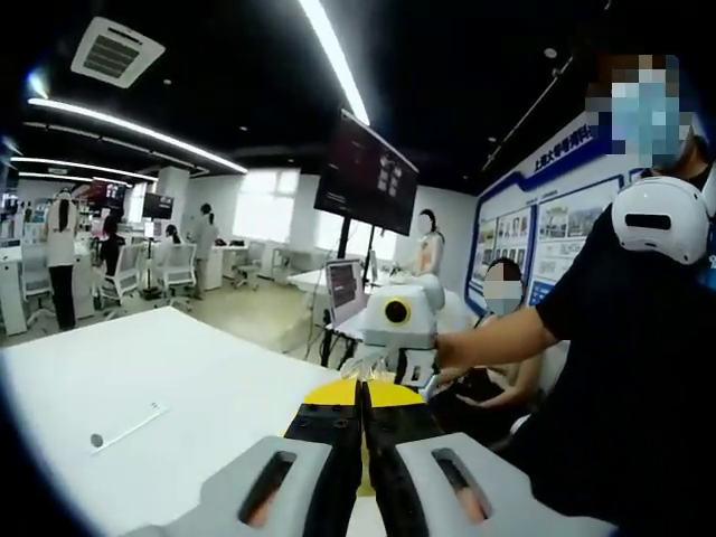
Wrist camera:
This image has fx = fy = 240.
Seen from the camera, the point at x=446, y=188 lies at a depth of 176.9 inches.
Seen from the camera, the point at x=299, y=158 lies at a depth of 172.1 inches.
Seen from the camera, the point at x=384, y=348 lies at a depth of 9.1 inches.
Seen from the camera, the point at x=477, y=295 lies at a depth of 139.3 inches.
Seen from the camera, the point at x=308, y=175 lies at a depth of 195.3 inches.
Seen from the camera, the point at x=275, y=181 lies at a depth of 197.3 inches.
